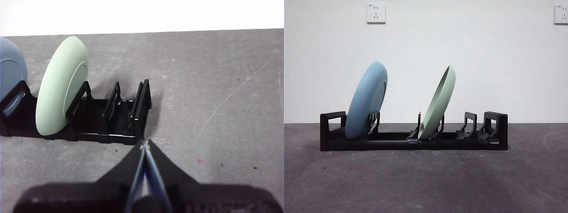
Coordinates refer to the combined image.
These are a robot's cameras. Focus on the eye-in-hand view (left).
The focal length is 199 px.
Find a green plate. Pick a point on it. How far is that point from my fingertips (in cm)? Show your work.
Where the fingertips would meet: at (147, 154), depth ≈ 12.3 cm
Green plate: at (59, 86), depth ≈ 31.5 cm
Ahead = object depth - fingertip depth = 31.5 - 12.3 = 19.2 cm
Right of the fingertips ≈ -13.5 cm
Down from the fingertips ≈ -6.0 cm
Total distance = sqrt(ahead^2 + right^2 + down^2) = sqrt(19.2^2 + (-13.5)^2 + (-6.0)^2) = 24.2 cm
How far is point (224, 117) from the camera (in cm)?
42.2
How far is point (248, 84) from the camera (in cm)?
48.9
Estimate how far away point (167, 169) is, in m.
0.088
